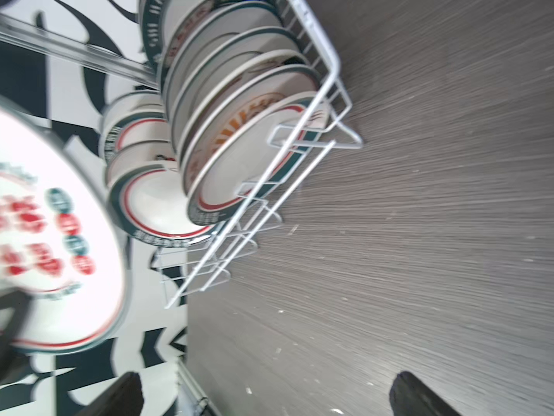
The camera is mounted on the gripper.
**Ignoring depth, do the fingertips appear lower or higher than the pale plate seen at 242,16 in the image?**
The fingertips are lower in the image.

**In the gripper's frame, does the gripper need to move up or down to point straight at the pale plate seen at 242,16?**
The gripper should go up.

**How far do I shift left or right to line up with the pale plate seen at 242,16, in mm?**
That's 30 mm left.

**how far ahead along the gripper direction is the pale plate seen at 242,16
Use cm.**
24 cm forward.

